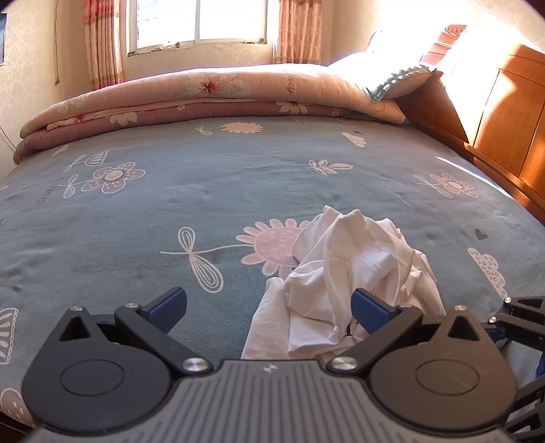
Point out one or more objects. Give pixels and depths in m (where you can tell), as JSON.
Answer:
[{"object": "pillow", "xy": [385, 78], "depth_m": 0.934}, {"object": "folded pink quilt", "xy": [191, 99], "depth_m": 0.904}, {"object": "wooden headboard", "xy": [497, 112]}, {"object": "blue flowered bedsheet", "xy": [204, 191], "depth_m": 0.497}]

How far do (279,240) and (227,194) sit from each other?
0.534 feet

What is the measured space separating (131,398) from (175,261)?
12.55 inches

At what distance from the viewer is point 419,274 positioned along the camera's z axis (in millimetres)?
253

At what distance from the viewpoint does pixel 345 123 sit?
984 mm

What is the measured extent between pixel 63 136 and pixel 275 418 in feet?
4.238

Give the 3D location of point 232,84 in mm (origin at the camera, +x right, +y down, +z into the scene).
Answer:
(-148, -580, 886)

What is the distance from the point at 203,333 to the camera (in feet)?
0.870

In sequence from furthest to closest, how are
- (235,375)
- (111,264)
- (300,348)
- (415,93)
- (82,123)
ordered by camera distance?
1. (415,93)
2. (82,123)
3. (111,264)
4. (300,348)
5. (235,375)

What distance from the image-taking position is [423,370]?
0.166ft

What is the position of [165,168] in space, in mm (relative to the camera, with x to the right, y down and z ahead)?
(-256, -151, 577)

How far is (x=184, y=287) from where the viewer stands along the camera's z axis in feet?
1.025

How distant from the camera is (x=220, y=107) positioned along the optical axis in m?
0.941

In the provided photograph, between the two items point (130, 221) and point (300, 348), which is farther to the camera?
point (130, 221)

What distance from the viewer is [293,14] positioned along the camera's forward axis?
1745mm

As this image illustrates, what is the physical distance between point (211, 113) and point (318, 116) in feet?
1.544

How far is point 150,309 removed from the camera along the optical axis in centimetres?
9.9

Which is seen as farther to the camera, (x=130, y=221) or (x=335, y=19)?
(x=335, y=19)
